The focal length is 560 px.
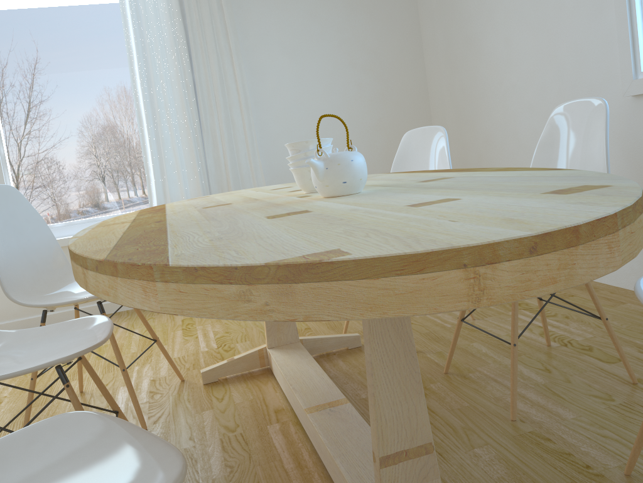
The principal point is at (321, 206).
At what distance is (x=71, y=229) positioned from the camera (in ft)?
12.0

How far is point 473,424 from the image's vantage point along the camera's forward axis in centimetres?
162

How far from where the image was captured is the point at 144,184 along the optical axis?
3794 mm

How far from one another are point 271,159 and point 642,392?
9.07 feet

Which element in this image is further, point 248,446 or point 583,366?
point 583,366

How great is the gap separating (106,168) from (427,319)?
236cm

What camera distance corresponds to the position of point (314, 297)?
1.97ft

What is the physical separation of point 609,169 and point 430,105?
264 centimetres

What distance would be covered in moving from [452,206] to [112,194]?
129 inches

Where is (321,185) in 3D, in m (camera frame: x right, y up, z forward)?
(0.00, 0.05, 1.40)

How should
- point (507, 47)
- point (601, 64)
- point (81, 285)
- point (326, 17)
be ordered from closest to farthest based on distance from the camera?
point (81, 285), point (601, 64), point (507, 47), point (326, 17)

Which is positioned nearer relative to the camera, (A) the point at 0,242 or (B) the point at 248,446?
(B) the point at 248,446

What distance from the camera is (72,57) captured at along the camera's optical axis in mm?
3633

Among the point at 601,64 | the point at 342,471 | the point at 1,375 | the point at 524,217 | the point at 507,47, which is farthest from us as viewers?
the point at 507,47

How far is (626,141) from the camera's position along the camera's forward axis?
252 cm

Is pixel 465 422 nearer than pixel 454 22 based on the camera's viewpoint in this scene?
Yes

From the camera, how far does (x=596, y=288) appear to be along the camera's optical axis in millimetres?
2723

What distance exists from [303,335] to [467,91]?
2038 mm

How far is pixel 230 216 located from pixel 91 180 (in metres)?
2.77

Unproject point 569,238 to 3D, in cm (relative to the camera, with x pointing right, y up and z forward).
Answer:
(26, -3, 59)

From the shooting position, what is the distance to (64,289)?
2.16m

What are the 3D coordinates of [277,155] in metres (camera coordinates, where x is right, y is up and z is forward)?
(-0.31, 0.36, 3.94)

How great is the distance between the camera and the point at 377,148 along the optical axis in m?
4.14
